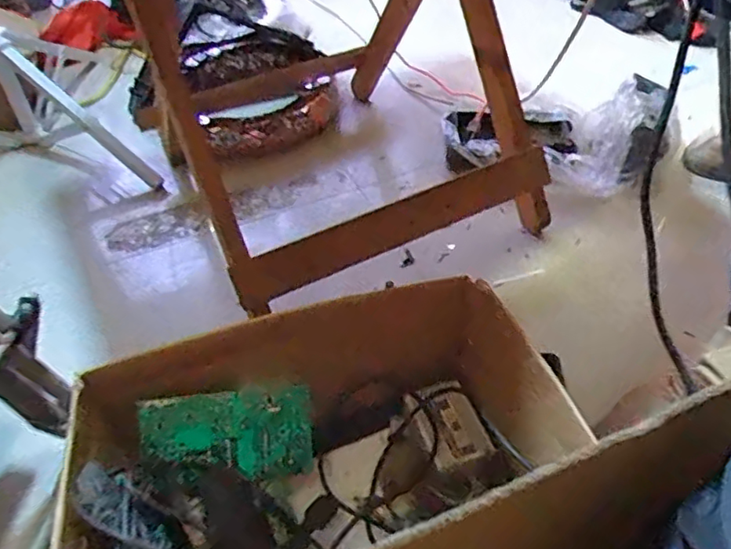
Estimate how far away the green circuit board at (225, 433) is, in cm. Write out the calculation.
Opposite edges: (140, 438), (312, 431)
Physical size ≈ 16.4 cm
Size in the image = √((312 − 140)² + (438 − 431)²) = 172 px
Focal length ≈ 600 px
Distance = focal length × physical size / size in the image = 600 × 16.4 / 172 = 57.2 cm
